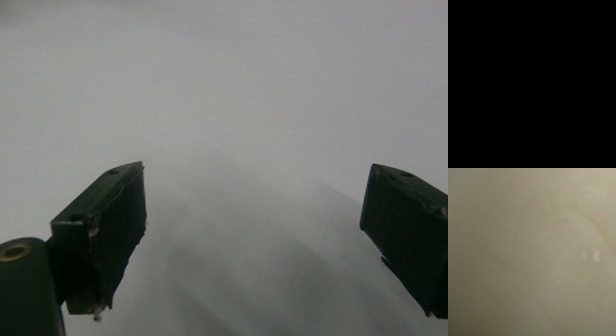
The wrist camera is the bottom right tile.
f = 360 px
- the camera and the spot at pixel (539, 242) more than 96 mm apart? Write 1 for yes and 0 for no.
- 0
- What's the z-distance of the smooth cream ball seen at (560, 269) from the camera? Use mm.
- 67 mm
- Tell me how far into the scene the spot at pixel (610, 261) sits, measured from the camera. Use mm.
- 68 mm
- Looking at this photo, what's the depth of the spot at pixel (466, 203)? Use mm.
- 69 mm
- what depth is the spot at pixel (490, 261) at
Use mm.
- 68 mm
- From this vantage point, how far off is the spot at pixel (491, 322)? Use mm.
- 70 mm
